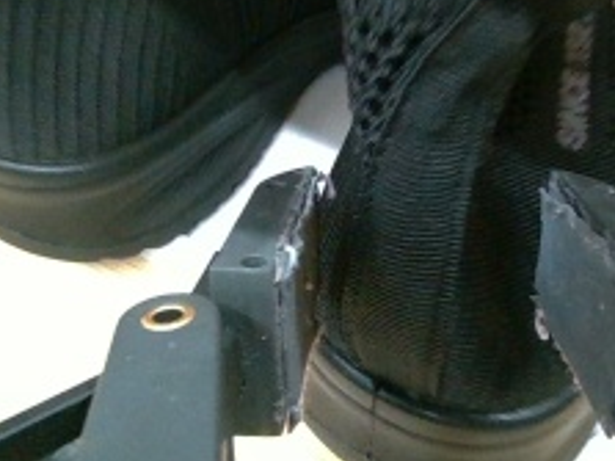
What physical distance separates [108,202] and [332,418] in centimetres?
9.0

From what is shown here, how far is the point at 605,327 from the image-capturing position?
77 millimetres

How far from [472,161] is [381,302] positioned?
0.034 metres

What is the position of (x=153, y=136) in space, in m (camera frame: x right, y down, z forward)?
(-0.044, -0.027, 0.179)

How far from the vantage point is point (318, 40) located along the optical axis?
0.217 metres

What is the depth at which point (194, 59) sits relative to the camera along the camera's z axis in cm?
17.7

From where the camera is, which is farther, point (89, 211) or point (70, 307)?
point (70, 307)

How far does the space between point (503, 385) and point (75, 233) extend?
127 mm

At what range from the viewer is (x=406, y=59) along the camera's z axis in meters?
0.109

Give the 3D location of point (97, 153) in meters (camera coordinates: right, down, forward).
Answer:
(-0.057, -0.022, 0.172)

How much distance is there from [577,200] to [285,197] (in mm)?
46

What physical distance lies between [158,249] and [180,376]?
0.154 metres

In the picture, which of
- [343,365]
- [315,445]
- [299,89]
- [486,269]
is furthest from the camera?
[299,89]

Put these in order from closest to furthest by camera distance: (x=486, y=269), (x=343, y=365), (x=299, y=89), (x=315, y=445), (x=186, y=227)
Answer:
(x=486, y=269)
(x=343, y=365)
(x=315, y=445)
(x=186, y=227)
(x=299, y=89)

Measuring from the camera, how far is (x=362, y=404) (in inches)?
5.16

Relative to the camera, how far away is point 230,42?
0.185m

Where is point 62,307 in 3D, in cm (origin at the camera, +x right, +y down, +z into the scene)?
(-7.8, 2.5, 20.5)

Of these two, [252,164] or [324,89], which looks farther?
[324,89]

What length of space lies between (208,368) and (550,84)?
0.088 metres

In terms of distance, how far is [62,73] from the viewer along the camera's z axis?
16.0cm

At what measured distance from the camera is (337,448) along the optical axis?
0.470 ft

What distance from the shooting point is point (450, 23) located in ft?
0.339
